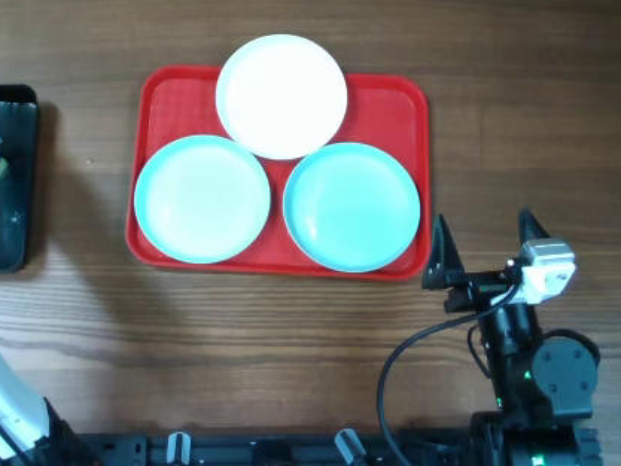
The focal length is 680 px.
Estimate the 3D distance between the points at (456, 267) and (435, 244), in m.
0.056
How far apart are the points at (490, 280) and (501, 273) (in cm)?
1.5
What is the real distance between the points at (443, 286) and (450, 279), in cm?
2.9
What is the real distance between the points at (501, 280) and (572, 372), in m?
0.120
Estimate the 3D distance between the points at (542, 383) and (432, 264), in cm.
18.3
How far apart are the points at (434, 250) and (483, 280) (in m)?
0.070
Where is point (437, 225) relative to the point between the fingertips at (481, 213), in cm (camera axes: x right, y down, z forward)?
-5.2, 1.3, -0.9
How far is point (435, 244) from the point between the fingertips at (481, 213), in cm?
6.4
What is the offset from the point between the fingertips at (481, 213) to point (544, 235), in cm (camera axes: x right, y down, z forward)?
5.7, 2.3, -2.6
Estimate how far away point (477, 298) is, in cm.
67.9
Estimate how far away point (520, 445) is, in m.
0.635
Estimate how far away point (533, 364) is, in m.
0.589
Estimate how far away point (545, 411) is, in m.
0.592
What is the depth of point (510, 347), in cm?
66.7
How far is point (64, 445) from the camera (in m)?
0.698
